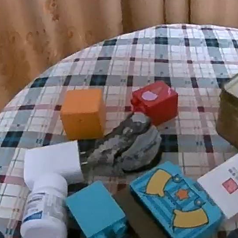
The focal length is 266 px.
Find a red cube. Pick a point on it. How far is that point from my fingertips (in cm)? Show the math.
Where the fingertips would meet: pixel (114, 224), depth ≈ 13.1 cm
Red cube: pixel (155, 100), depth ≈ 26.1 cm
Ahead = object depth - fingertip depth = 26.1 - 13.1 = 13.0 cm
Right of the fingertips ≈ 4.1 cm
Down from the fingertips ≈ -9.0 cm
Distance = √(ahead² + right² + down²) = √(13.0² + 4.1² + (-9.0)²) = 16.3 cm
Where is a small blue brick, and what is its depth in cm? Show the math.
Pixel: (97, 216)
Opposite edges: (79, 229), (118, 204)
Apparent span = √((118 - 79)² + (229 - 204)²) = 46 px
Real span ≈ 3.3 cm
Distance from the camera = focal length × real span / apparent span = 266 × 3.3 / 46 = 19.1 cm
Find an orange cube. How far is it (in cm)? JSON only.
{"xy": [82, 113], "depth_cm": 25.3}
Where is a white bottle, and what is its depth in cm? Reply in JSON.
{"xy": [44, 210], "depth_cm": 18.6}
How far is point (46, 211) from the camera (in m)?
0.186
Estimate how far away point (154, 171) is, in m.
0.205
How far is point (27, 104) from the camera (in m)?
0.319
